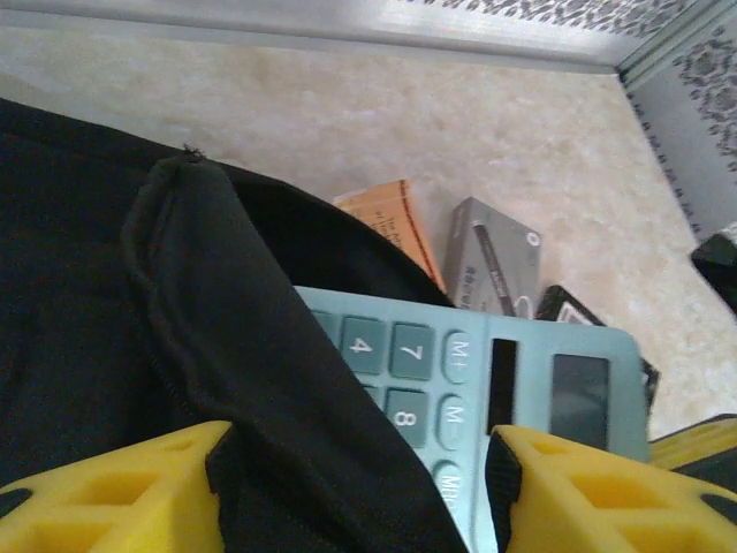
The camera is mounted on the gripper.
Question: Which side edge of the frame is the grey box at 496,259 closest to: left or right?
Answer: right

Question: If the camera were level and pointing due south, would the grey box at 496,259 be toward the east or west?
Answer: west

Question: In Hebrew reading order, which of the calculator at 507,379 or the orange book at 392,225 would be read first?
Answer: the calculator

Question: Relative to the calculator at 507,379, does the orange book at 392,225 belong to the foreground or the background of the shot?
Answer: the background

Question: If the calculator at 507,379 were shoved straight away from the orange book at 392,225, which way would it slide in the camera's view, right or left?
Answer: right

